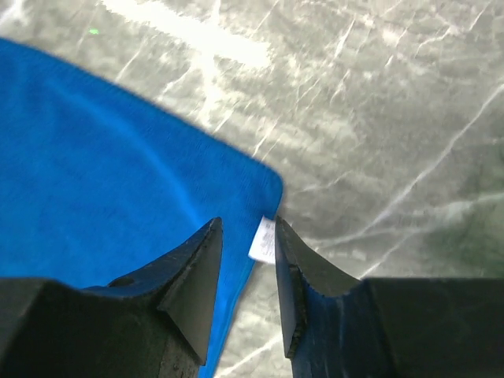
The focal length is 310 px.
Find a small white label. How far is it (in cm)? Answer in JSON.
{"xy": [261, 251], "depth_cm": 18.0}
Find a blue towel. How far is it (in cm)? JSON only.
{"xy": [109, 180], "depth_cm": 19.2}
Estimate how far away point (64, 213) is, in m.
0.205
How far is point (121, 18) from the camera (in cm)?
16.2
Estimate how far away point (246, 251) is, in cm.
19.0
